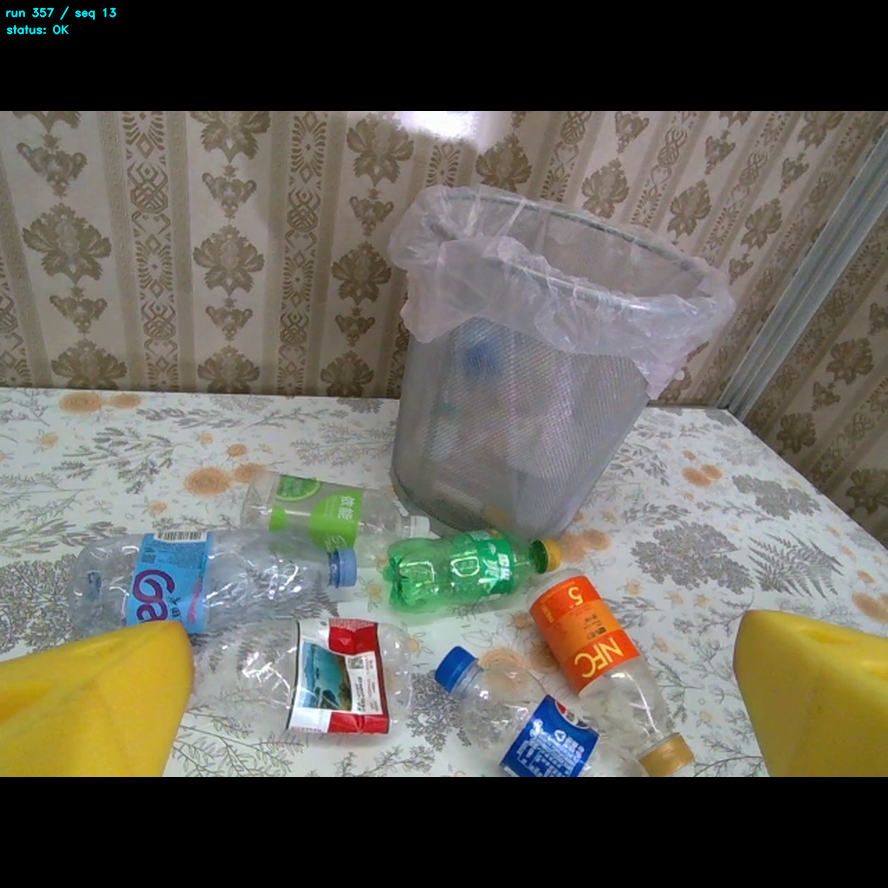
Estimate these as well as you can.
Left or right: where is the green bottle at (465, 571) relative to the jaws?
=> right
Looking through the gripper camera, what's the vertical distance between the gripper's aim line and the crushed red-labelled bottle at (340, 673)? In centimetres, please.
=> 22.7 cm down
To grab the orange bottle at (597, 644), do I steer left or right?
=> right
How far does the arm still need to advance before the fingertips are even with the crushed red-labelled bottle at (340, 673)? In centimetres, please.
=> 19.1 cm
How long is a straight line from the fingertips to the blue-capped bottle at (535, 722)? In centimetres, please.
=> 29.4 cm
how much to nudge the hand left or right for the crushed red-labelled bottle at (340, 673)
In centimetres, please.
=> 7.6 cm left
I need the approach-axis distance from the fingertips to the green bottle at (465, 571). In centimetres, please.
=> 28.6 cm
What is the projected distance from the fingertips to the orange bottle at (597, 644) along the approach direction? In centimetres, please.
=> 23.2 cm
